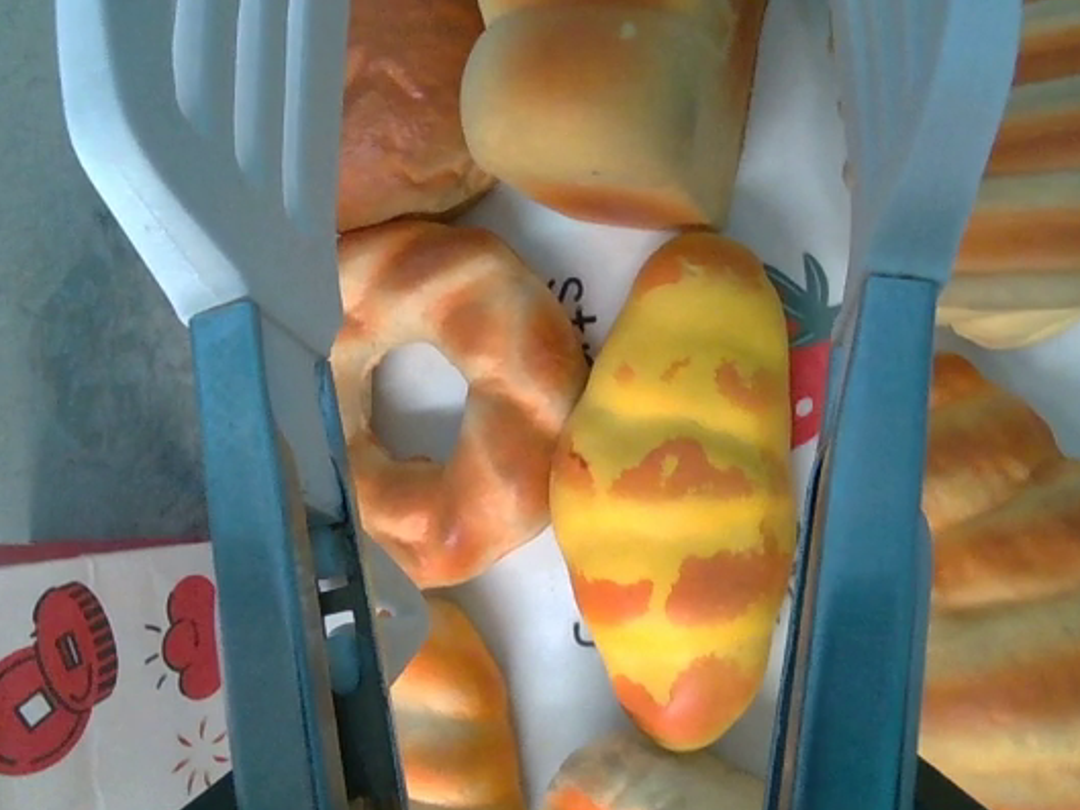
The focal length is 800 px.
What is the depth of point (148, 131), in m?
0.066
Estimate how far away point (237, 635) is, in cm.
6.5
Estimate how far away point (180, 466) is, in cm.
29.3
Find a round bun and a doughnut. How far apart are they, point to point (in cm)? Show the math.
Round bun: pixel (407, 166), depth ≈ 21.2 cm
Doughnut: pixel (437, 284), depth ≈ 21.8 cm
Gap across the image ≈ 3.1 cm
Depth gap = 21.8 - 21.2 = 0.6 cm
Total distance = sqrt(gap across the image^2 + depth gap^2) = sqrt(3.1^2 + 0.6^2) = 3.2 cm
